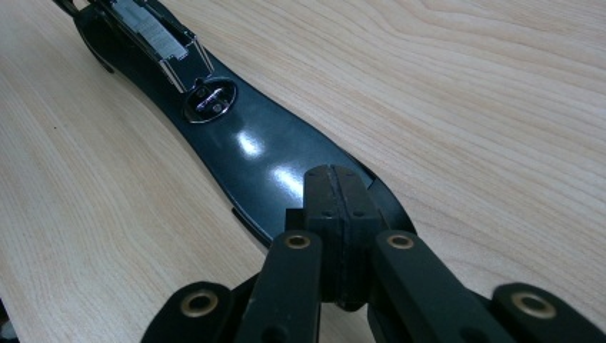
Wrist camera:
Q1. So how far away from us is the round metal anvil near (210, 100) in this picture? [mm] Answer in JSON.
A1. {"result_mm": 147}

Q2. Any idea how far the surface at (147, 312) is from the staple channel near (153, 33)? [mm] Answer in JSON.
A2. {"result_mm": 112}

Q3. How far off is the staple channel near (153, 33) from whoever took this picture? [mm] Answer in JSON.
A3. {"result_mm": 125}

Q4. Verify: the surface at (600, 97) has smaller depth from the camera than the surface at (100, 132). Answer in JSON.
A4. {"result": true}

